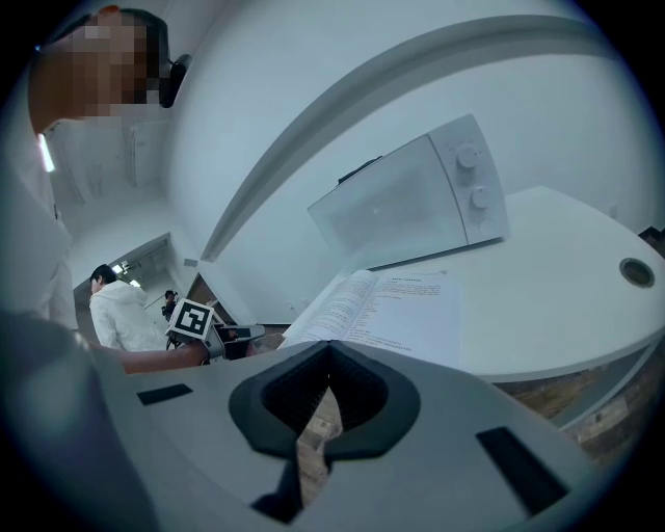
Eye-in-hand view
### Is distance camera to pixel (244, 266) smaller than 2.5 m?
Yes.

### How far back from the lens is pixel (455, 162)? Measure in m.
0.21 m.

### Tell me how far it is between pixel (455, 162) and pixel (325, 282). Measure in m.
1.12 m.

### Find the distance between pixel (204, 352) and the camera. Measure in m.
0.21 m.

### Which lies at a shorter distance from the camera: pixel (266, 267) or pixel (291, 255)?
Pixel (291, 255).

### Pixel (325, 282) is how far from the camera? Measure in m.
1.25 m.

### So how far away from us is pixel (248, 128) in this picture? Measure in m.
0.70 m.

